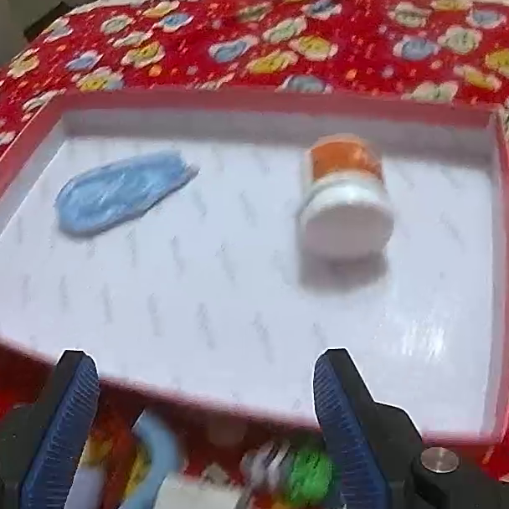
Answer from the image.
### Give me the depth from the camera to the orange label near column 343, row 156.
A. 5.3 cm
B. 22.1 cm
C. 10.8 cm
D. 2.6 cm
B

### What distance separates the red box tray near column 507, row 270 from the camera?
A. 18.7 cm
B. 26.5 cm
A

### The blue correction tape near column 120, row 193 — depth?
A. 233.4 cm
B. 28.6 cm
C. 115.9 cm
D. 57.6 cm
B

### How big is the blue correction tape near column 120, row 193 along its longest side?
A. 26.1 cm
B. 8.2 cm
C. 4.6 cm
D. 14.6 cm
B

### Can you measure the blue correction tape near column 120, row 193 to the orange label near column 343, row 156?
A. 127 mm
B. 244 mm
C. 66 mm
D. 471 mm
A

